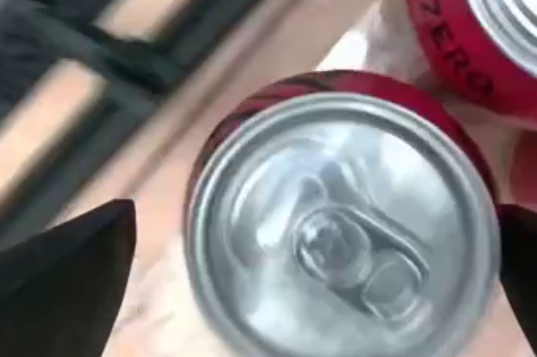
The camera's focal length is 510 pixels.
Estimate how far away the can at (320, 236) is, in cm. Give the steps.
Physical size ≈ 4.9 cm
Endpoints: (185, 236), (498, 236)
Size in the image = 498 − 185 = 313 px
Depth = focal length × physical size / size in the image = 510 × 4.9 / 313 = 8.0 cm
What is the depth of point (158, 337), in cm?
21.7
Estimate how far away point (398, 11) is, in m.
0.199
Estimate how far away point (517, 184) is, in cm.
18.8
